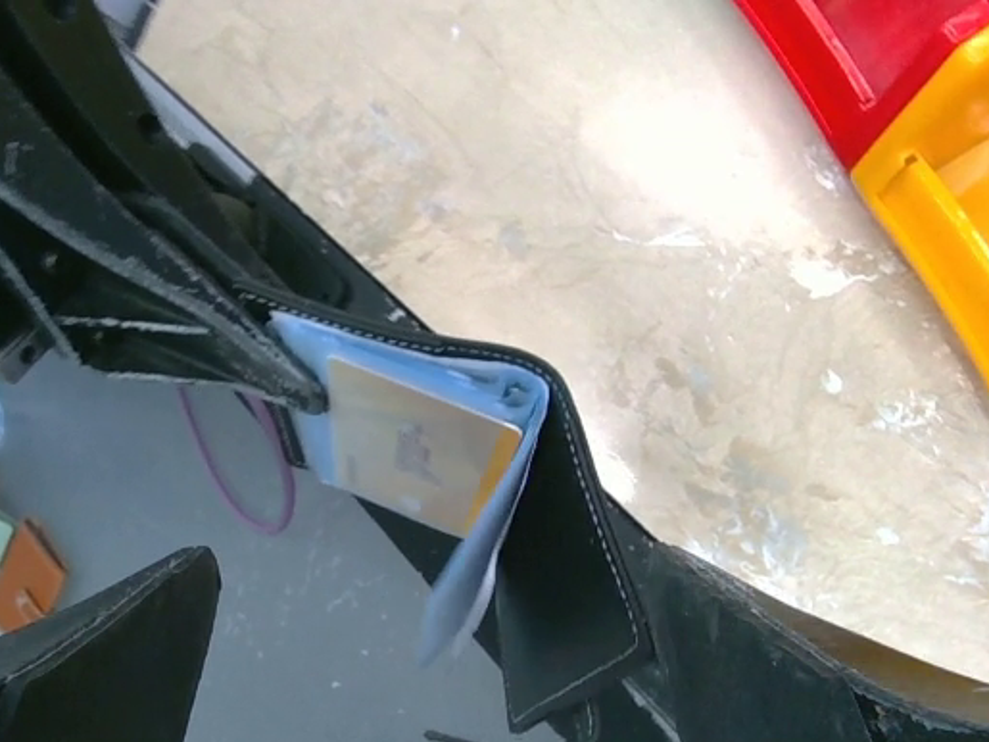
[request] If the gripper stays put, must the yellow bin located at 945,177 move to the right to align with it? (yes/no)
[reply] no
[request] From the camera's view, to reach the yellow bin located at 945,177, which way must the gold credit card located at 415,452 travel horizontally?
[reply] right
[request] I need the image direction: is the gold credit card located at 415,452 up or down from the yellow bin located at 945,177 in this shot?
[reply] down
